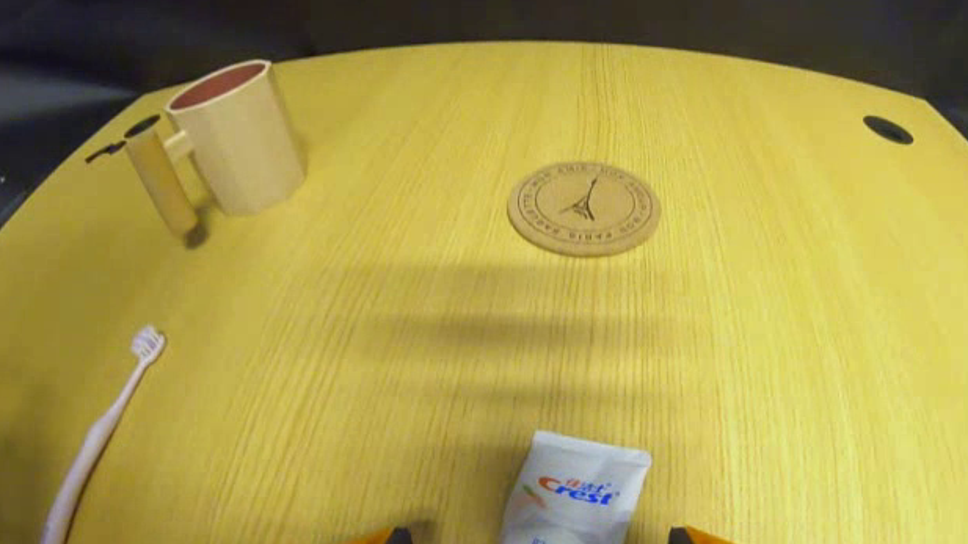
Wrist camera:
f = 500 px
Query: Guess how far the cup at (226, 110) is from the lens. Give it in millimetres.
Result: 244 mm
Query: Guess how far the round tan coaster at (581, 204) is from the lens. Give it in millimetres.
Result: 312 mm
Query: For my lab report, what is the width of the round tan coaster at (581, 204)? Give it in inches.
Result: 3.7 in
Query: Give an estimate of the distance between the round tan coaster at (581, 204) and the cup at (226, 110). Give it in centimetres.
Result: 24.1 cm
